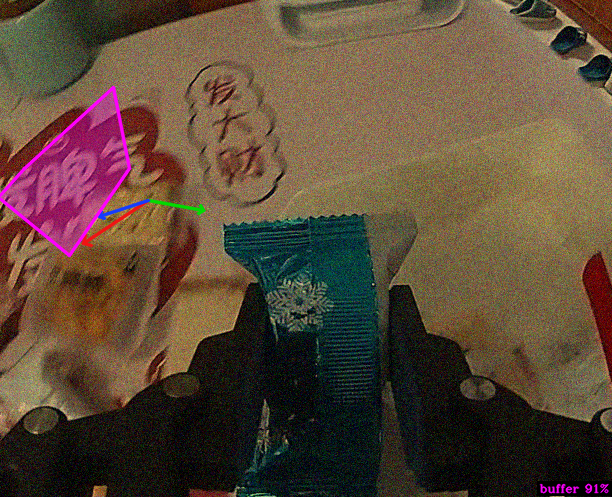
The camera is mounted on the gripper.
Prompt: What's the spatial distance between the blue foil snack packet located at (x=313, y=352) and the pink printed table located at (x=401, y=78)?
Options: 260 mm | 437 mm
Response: 437 mm

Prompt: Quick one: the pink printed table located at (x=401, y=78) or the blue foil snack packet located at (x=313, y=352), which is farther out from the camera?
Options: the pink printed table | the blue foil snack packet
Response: the pink printed table

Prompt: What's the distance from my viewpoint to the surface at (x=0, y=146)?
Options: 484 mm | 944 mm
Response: 484 mm

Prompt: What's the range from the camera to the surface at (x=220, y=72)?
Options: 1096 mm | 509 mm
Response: 509 mm

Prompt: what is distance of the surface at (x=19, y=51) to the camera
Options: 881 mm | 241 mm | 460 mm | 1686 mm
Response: 460 mm

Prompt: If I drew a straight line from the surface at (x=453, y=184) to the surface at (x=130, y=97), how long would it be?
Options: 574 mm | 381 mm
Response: 381 mm

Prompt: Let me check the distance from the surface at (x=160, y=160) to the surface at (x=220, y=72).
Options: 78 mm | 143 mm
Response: 143 mm

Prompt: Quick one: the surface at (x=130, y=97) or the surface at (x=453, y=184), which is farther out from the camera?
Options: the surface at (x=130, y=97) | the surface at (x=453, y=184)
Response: the surface at (x=130, y=97)

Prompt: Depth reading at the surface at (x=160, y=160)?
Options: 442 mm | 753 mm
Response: 442 mm

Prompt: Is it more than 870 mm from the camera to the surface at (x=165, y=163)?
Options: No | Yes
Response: No

